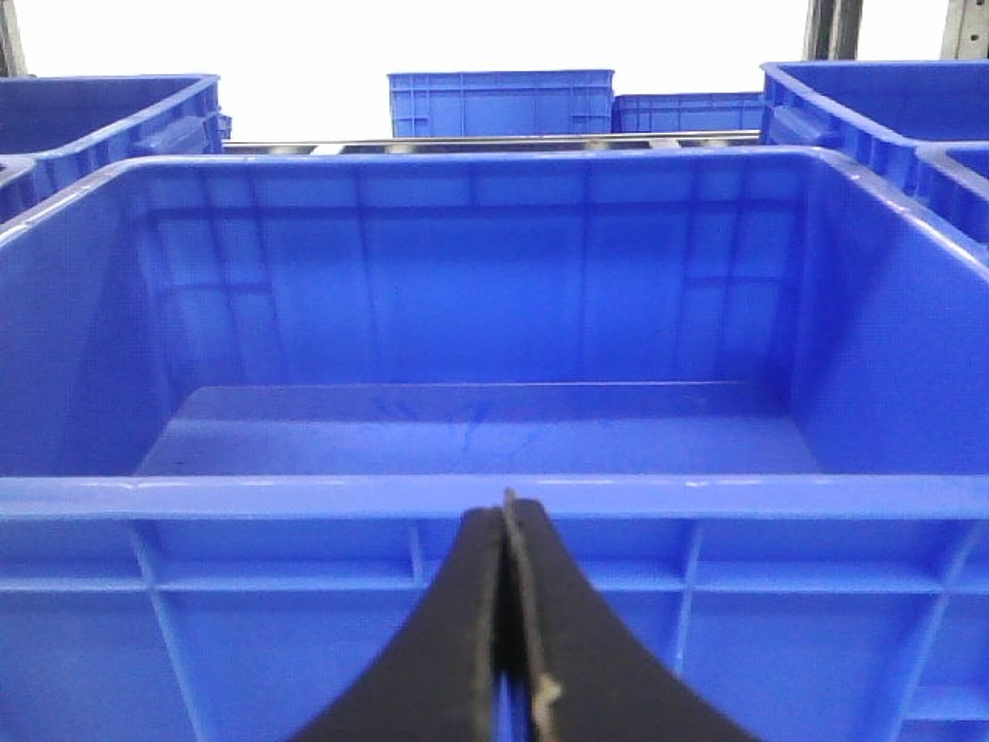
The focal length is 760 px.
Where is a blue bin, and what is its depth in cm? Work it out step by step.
Location: (561, 101)
Edges: (392, 106), (611, 101)
Size in pixels = sqrt((611 - 392)^2 + (106 - 101)^2) = 219 px
Physical size: about 41.9 cm
Depth = focal length * physical size / size in pixels = 760 * 41.9 / 219 = 145.4 cm
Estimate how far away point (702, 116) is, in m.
1.775
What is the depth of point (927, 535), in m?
0.191
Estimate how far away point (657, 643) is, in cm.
21.1
